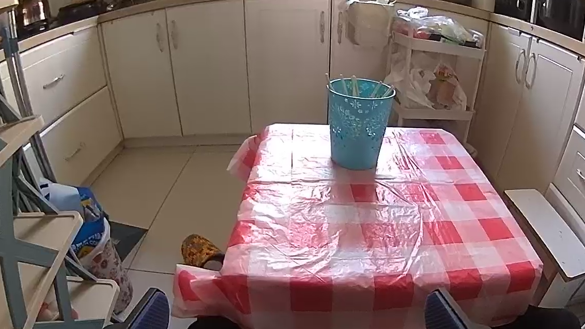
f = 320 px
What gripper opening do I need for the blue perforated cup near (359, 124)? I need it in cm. 11 cm wide.
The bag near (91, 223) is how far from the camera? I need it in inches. It's 26 in away.
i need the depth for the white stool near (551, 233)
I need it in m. Maybe 0.70 m.
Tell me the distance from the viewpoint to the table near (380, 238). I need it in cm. Its depth is about 47 cm.
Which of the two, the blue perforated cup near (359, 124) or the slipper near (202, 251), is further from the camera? The slipper sits farther back.
